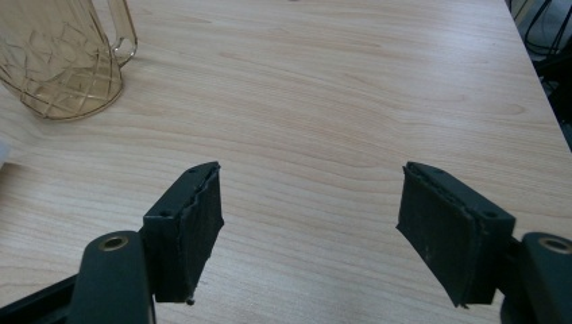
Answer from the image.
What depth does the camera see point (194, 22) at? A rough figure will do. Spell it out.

Three hundred eight millimetres.

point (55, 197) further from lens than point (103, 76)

No.

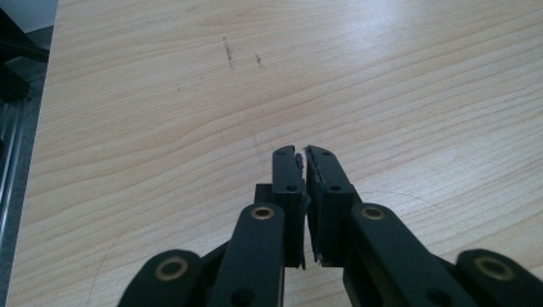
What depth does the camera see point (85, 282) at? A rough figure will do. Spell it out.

One hundred forty-two millimetres.

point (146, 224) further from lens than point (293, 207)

Yes.

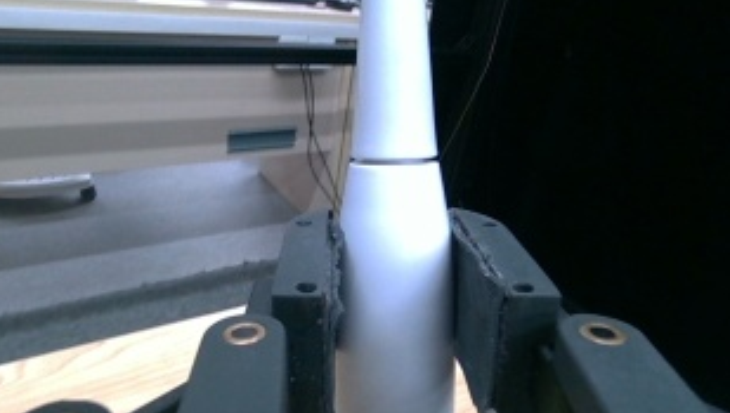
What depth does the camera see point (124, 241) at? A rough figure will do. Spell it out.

One thousand five hundred four millimetres.

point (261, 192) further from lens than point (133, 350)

Yes.

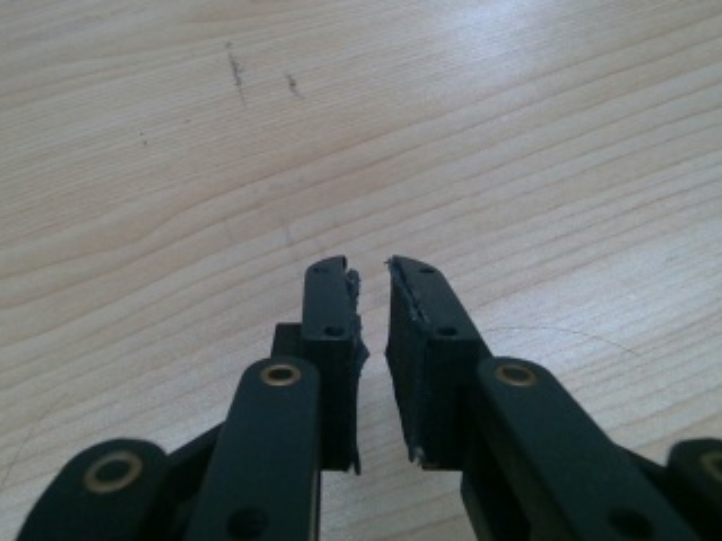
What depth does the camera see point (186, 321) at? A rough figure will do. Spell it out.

One hundred fifty-one millimetres.

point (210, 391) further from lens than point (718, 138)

No.

